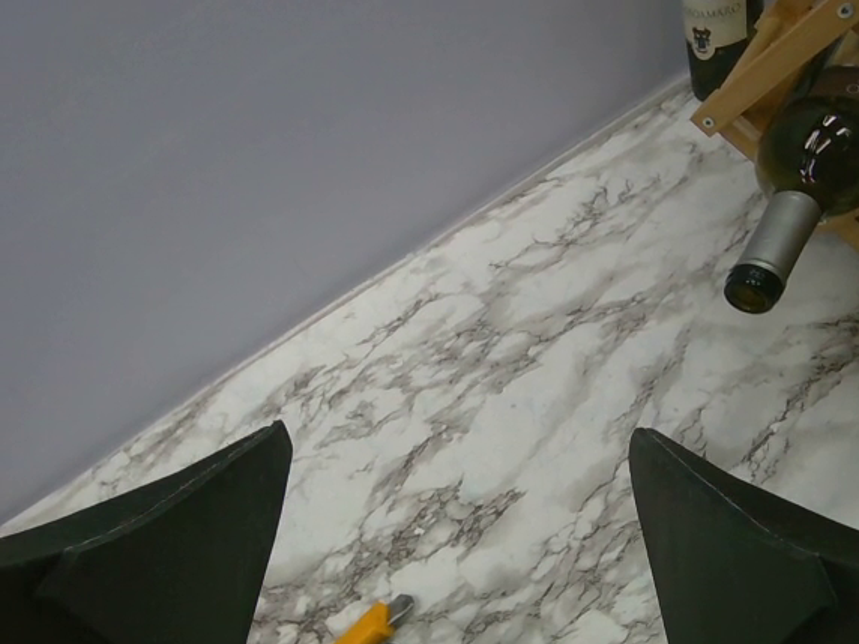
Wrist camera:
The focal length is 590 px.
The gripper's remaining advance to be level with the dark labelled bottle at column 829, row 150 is 21.8 centimeters.
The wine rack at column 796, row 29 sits 31.8 centimeters from the camera.
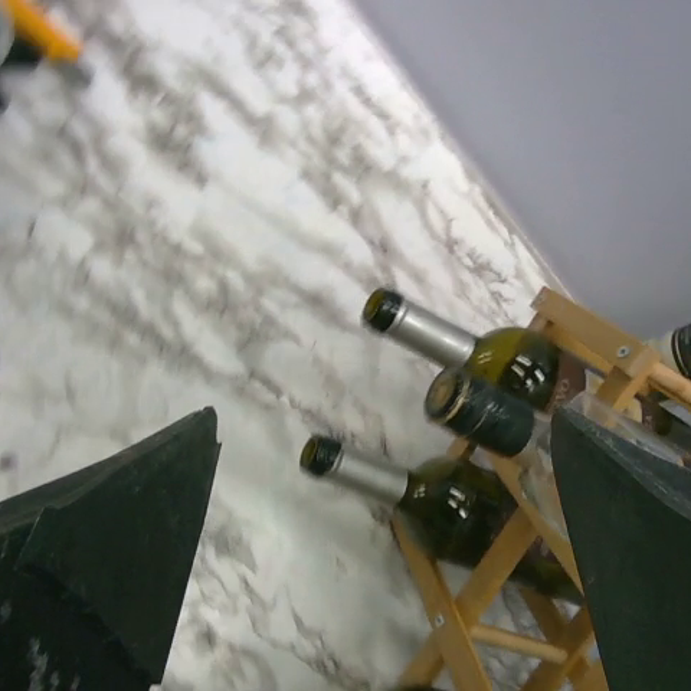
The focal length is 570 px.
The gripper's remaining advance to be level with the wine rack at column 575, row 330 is 17.5 centimeters.
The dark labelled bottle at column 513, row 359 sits 36.7 centimeters from the camera.
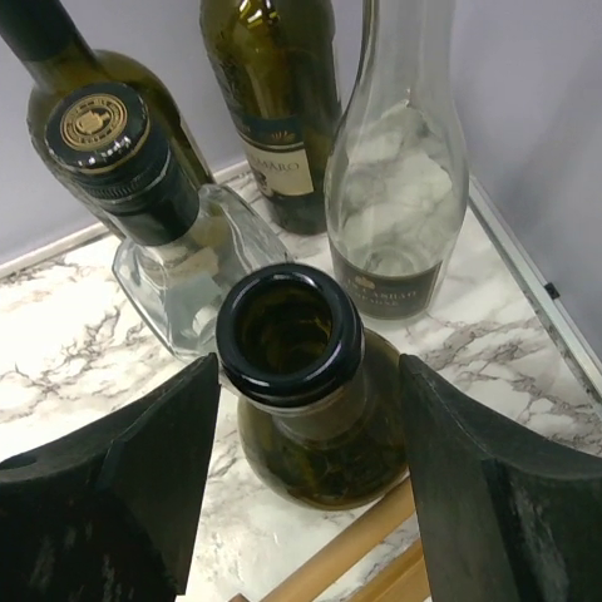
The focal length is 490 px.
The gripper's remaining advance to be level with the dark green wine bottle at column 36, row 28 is 12.6 centimeters.
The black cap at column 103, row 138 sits 12.7 centimeters from the camera.
